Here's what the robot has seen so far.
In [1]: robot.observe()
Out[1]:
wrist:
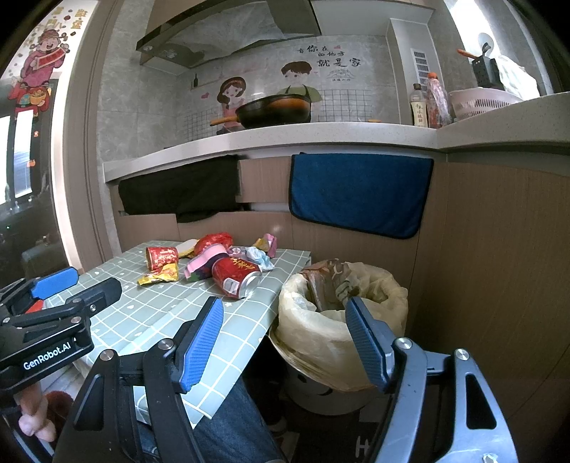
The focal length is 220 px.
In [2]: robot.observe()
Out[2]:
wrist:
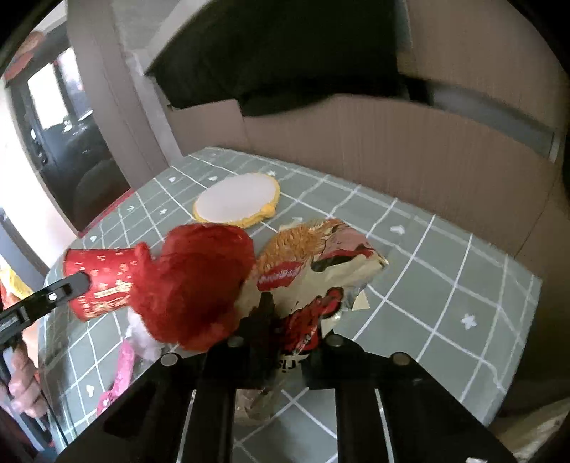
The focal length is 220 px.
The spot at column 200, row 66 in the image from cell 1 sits 101 centimetres from the camera.
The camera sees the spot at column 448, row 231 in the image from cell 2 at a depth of 17 centimetres.
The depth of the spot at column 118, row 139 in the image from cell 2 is 55 centimetres.
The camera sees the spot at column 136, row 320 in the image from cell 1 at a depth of 31 centimetres.
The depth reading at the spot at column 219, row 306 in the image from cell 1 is 11 centimetres.
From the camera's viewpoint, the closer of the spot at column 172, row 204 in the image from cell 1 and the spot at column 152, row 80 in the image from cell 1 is the spot at column 172, row 204 in the image from cell 1.
